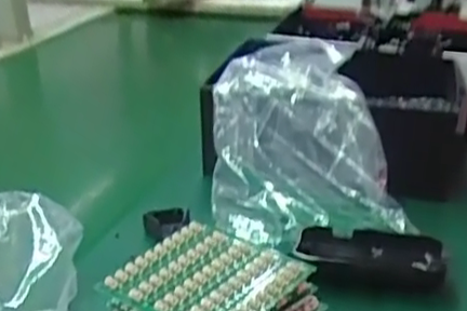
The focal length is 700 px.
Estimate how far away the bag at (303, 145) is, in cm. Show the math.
Edge pixels: (290, 40), (290, 251)
Physical span ≈ 18.1 cm
Span in pixels = 251 - 40 = 211 px
Depth = focal length · physical span / span in pixels = 700 · 18.1 / 211 = 60.0 cm
